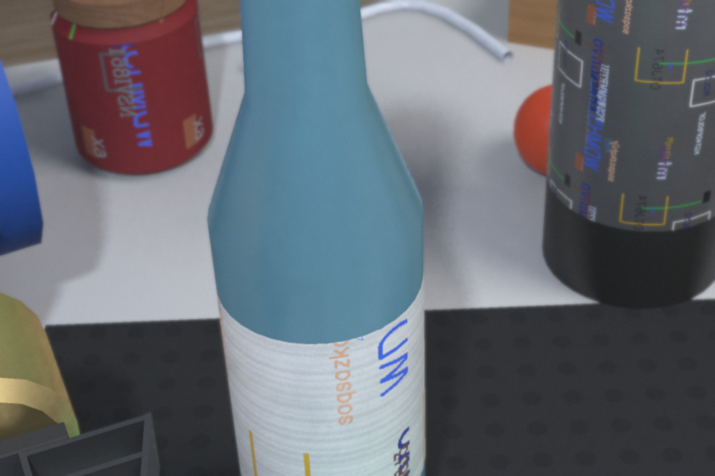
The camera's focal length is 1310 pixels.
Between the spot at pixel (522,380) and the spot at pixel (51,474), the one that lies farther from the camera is the spot at pixel (522,380).
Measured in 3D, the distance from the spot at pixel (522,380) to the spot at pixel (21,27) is 1.704 m.
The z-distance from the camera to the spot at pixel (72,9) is 0.569 m.
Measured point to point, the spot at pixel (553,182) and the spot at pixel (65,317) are 0.209 m apart.
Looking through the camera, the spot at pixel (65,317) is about 0.542 m away.
